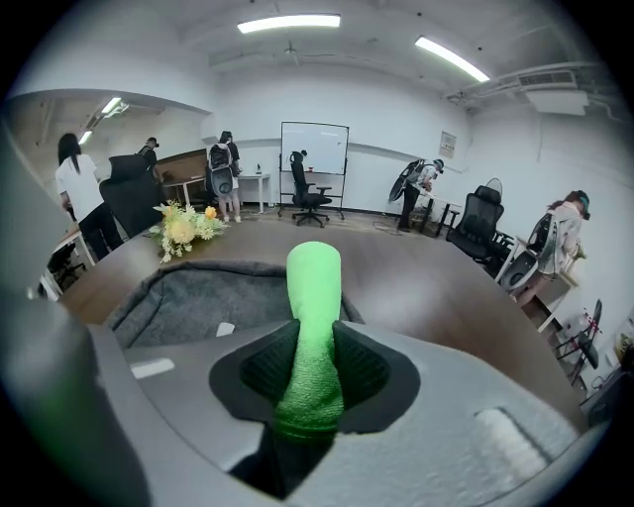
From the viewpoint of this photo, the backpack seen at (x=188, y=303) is 15.3cm away.
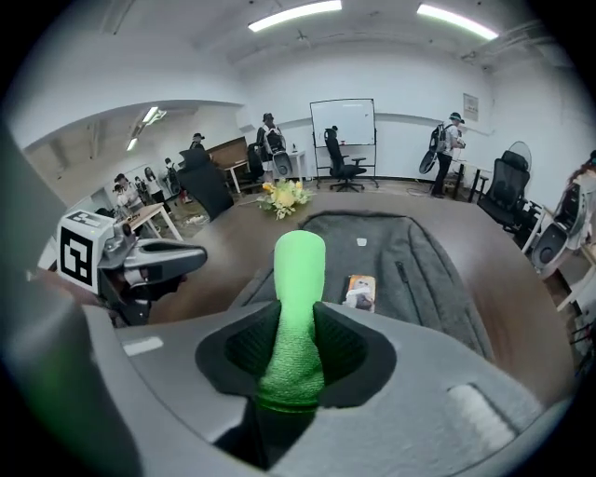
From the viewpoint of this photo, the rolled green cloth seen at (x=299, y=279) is 10.8cm away.
